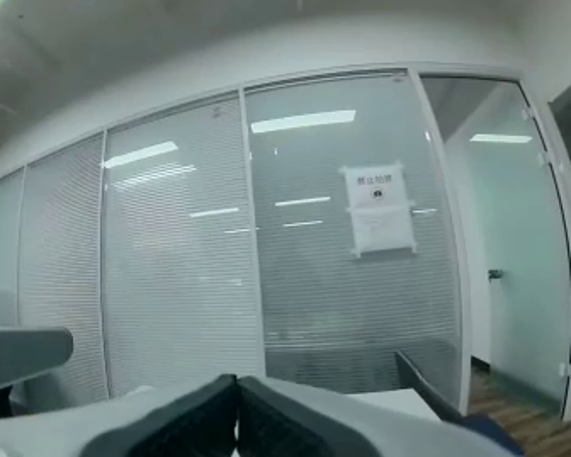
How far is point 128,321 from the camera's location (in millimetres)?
1431

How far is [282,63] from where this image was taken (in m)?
1.695

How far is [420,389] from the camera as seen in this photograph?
75.6cm

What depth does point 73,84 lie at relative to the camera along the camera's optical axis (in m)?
1.884

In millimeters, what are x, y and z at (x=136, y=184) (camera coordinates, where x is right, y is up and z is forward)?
(-1031, 332, 1611)

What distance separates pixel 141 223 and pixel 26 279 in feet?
4.630

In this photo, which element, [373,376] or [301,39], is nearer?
[373,376]

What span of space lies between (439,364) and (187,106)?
2.298 meters

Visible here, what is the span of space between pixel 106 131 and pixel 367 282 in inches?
86.40

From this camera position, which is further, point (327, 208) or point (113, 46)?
point (113, 46)

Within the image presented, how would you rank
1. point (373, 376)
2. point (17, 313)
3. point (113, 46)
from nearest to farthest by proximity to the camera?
point (373, 376)
point (17, 313)
point (113, 46)

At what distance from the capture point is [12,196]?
1.745 meters

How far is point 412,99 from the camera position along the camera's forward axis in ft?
5.190

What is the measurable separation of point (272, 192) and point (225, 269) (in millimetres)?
531

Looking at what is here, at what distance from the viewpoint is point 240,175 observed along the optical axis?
5.114 ft

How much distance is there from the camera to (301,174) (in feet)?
5.026

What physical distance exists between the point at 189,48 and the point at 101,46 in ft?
3.718

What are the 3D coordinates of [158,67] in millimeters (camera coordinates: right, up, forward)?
(-980, 1370, 1793)

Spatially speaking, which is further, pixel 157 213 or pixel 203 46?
pixel 203 46

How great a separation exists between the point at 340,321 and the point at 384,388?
18.23 inches

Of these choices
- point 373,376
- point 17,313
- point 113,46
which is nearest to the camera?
point 373,376

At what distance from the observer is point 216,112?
1662 millimetres

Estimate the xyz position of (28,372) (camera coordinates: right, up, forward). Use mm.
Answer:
(-133, -76, 81)
